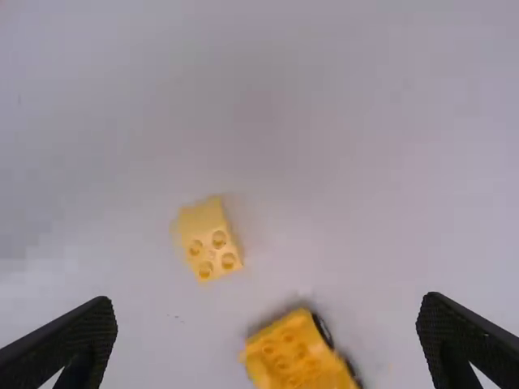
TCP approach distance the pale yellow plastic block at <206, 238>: 100 millimeters.
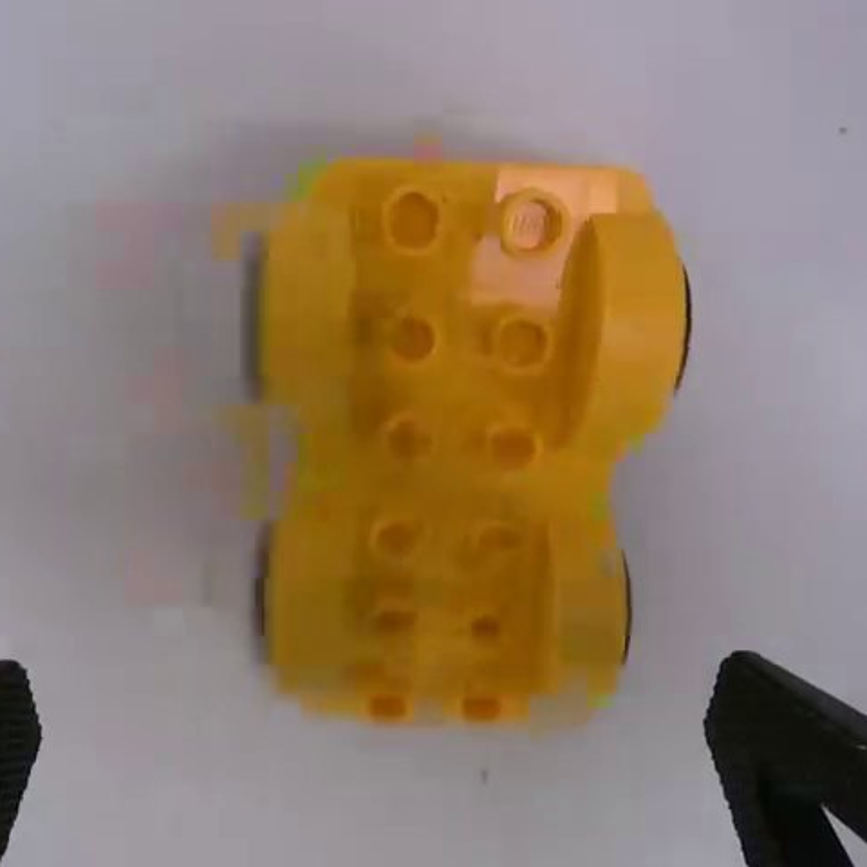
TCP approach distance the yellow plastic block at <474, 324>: 24 millimeters.
